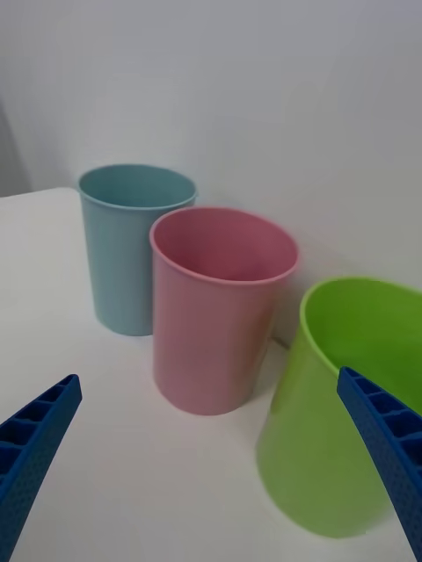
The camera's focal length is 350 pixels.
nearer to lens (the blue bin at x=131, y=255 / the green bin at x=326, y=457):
green bin
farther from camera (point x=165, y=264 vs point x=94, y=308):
point x=94, y=308
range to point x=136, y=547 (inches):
13
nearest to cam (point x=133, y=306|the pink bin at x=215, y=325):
pink bin at x=215, y=325
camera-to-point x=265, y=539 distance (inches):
14
